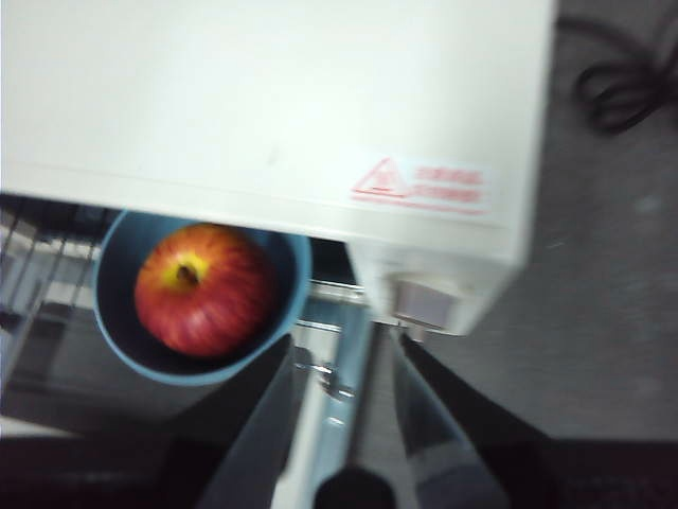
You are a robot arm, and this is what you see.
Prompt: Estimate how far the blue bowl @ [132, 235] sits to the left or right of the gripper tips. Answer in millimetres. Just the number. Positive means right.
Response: -122

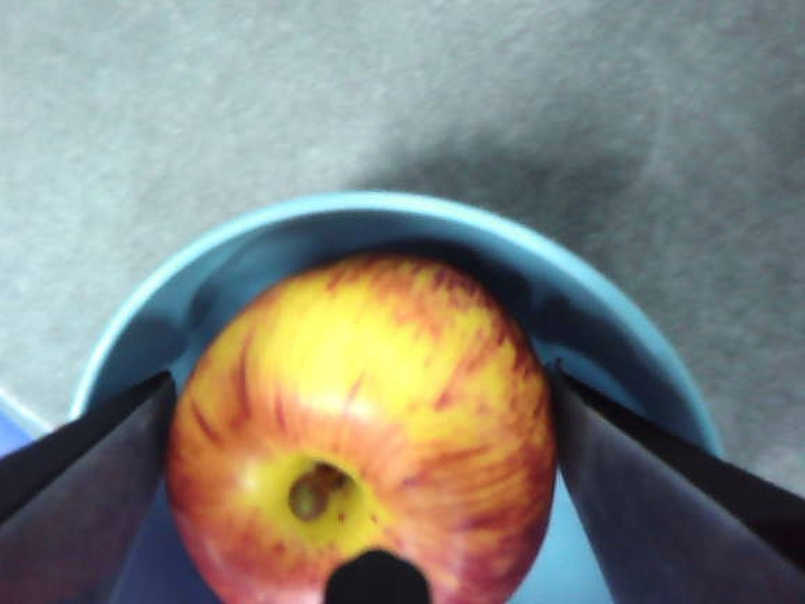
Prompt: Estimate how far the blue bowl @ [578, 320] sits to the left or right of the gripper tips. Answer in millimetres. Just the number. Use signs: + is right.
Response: +40

